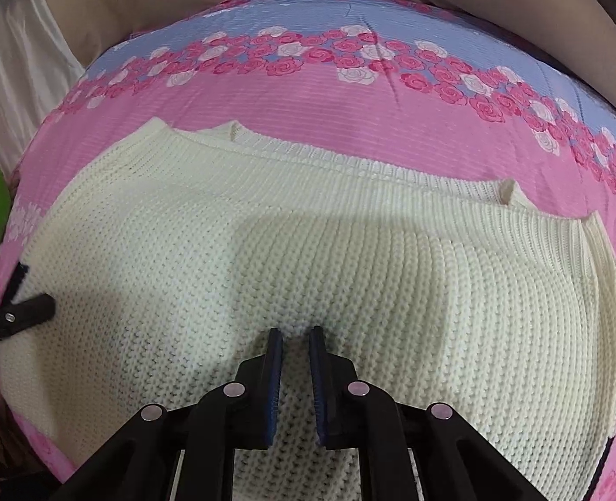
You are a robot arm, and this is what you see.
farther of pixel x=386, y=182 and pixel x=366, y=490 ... Pixel x=386, y=182
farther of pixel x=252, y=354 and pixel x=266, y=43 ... Pixel x=266, y=43
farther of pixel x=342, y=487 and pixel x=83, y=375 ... Pixel x=83, y=375
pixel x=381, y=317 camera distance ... 10.8 cm
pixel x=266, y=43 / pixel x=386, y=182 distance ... 24.4 cm
